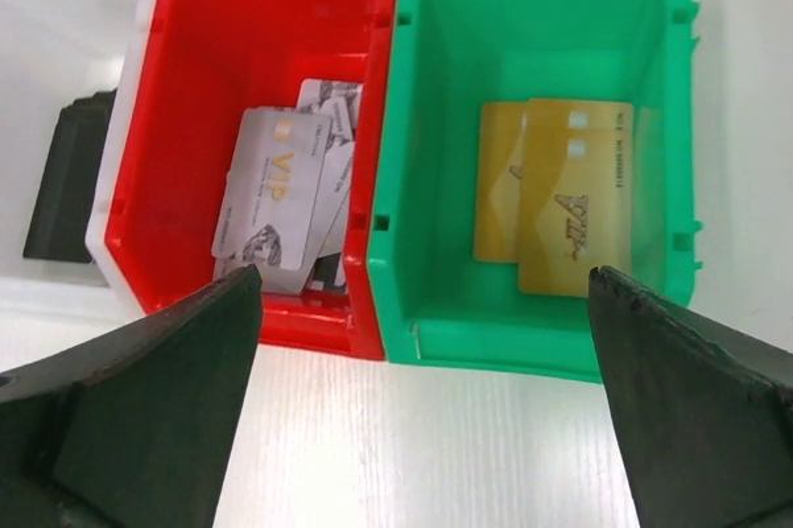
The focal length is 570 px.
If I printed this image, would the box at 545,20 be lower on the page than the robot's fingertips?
no
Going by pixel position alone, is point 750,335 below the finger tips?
yes
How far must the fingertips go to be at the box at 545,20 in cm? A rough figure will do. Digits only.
18
